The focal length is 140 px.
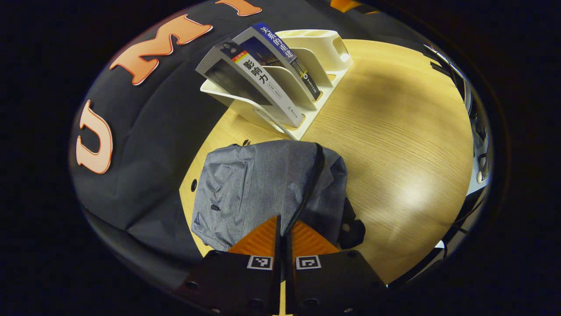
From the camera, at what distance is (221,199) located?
0.941 feet

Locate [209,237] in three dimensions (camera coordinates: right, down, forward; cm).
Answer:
(-16.6, 20.5, 25.8)

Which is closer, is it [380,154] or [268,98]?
[380,154]

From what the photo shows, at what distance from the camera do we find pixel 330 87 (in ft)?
0.91

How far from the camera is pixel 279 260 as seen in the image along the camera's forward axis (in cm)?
6.8

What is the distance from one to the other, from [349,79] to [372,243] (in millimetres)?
392

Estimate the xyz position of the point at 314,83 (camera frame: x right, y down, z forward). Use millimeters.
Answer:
(78, -198, 264)

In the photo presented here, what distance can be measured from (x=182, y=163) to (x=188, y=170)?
0.176 ft

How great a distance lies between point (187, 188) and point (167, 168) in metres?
0.14

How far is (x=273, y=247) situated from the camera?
8.3 cm

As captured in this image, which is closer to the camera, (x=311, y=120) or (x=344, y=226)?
(x=344, y=226)

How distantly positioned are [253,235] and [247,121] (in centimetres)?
40.5

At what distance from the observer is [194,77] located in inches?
14.03

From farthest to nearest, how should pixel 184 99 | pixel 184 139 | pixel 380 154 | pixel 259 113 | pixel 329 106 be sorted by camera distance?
pixel 184 139
pixel 184 99
pixel 329 106
pixel 259 113
pixel 380 154

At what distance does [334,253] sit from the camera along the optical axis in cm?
6.4

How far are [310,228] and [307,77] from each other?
0.30 m

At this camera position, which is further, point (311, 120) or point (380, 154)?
point (311, 120)

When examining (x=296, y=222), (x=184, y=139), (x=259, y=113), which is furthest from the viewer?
(x=184, y=139)

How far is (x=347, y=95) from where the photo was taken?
0.831ft

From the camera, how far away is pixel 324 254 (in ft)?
0.21

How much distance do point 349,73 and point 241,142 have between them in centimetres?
39.1

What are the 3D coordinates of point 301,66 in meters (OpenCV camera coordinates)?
(0.046, -0.220, 0.222)

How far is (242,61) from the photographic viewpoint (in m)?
0.15
